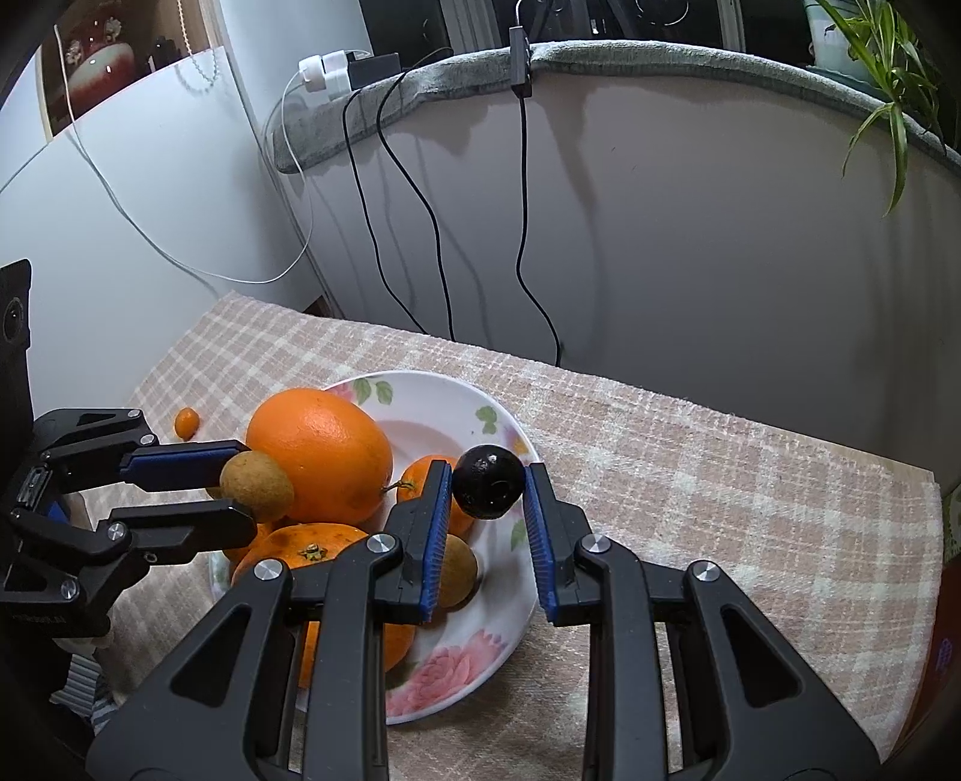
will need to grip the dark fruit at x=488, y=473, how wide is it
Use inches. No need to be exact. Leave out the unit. 1
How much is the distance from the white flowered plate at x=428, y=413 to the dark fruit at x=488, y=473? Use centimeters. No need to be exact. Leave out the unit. 9
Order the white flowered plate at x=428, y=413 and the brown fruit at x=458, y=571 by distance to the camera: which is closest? brown fruit
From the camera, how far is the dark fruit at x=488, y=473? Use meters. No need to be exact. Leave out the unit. 0.11
